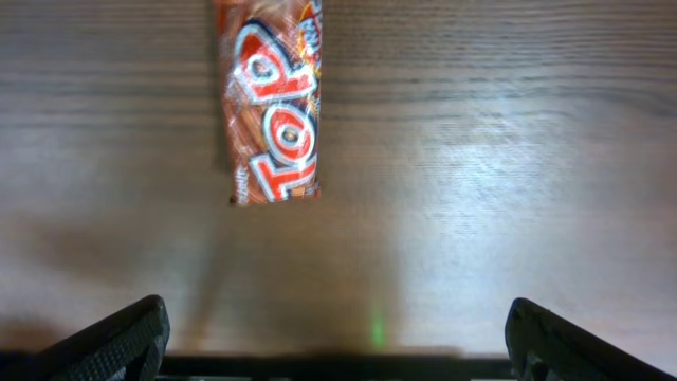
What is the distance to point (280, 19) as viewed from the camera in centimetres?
12.2

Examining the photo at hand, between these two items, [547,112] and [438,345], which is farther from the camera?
[438,345]

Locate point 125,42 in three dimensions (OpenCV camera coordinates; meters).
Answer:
(-0.091, -0.063, 0.147)

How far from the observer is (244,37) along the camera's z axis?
0.126 meters

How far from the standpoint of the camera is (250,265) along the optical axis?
261 mm

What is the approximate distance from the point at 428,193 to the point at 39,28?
20.3cm

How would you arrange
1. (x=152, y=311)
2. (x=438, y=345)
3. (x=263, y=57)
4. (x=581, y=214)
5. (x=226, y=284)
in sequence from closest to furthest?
(x=152, y=311) → (x=263, y=57) → (x=581, y=214) → (x=226, y=284) → (x=438, y=345)

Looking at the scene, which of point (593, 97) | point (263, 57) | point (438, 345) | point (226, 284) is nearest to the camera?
point (263, 57)

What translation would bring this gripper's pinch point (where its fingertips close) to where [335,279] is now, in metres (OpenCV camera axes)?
(0.001, 0.037, 0.177)

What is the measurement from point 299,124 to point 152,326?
0.094m

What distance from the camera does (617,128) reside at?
170 millimetres

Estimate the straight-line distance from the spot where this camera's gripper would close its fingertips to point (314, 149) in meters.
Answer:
0.089

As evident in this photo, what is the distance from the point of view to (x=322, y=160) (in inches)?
7.44

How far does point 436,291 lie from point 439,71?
0.191 meters

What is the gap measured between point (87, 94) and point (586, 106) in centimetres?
24.0

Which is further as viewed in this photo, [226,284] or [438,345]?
[438,345]

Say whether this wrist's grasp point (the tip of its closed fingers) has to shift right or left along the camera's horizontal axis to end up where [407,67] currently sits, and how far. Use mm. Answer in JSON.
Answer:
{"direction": "right", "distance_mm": 32}

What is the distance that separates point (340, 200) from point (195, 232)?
0.105 m

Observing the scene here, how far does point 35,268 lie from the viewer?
0.892 feet

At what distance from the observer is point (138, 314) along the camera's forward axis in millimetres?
81

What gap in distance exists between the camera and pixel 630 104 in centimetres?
16.1

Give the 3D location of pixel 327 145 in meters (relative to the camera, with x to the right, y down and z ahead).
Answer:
(-0.004, -0.023, 0.182)

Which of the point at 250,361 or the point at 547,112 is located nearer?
the point at 547,112

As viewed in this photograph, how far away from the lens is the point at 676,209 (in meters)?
0.208

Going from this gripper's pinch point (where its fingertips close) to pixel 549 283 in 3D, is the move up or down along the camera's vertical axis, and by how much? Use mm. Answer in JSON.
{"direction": "down", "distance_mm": 39}

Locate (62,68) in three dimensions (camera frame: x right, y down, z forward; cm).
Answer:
(-12.5, -5.6, 15.6)

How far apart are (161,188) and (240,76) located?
109 millimetres
